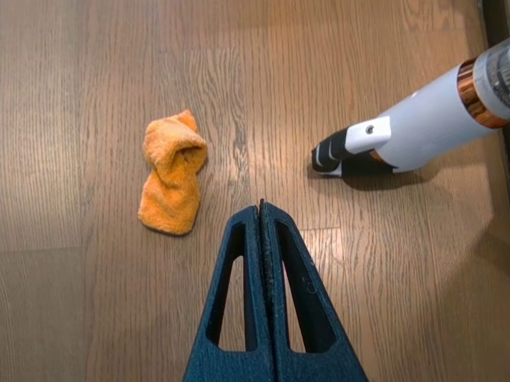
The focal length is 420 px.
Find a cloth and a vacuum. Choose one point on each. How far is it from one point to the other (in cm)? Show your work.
Cloth: pixel (172, 171), depth ≈ 56.8 cm
Vacuum: pixel (432, 123), depth ≈ 43.8 cm
Gap in the image plane ≈ 29.4 cm
Depth gap = 56.8 - 43.8 = 13.0 cm
Distance = √(gap in the image plane² + depth gap²) = √(29.4² + 13.0²) = 32.1 cm
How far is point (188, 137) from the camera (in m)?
0.567
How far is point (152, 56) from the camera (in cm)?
65.1
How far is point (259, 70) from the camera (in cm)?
64.2
